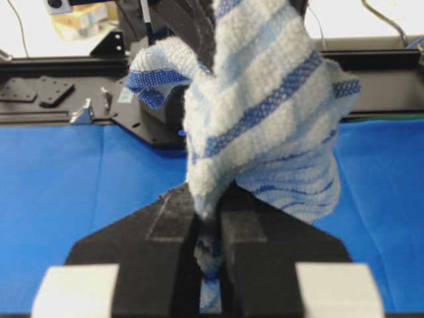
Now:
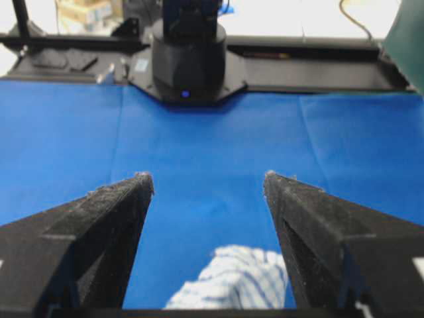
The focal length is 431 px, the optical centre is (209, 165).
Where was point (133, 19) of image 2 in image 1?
[116, 33]
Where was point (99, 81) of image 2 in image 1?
[72, 121]
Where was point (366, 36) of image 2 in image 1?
[396, 34]
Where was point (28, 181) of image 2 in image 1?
out of view
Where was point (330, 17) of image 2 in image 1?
[351, 13]
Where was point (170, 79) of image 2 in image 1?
[162, 112]
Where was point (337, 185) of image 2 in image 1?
[392, 257]
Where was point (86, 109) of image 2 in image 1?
[56, 161]
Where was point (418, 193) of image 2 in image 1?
out of view
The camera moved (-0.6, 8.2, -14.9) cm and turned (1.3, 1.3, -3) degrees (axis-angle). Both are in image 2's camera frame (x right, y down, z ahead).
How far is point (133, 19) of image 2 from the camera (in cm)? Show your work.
Match in image 1: (116, 33)
Lens distortion: small
Without the rotation = (116, 33) rotated by (-1.3, -1.3, 3) degrees = (113, 38)
Shift in x = 113 - 133 = -20 px
Pixels from centre = 113 - 209 = -96 px
Depth = (focal length · move right - pixels from centre · move ahead) / shift = (431 · (-0.6) - (-96) · (-14.9)) / (-20) = (-258.6 - 1430.4) / (-20) = -1689 / (-20) = 84.5 cm
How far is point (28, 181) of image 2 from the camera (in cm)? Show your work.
Match in image 1: out of view, so can't triangulate
Depth by eye ≈ 54.3 cm
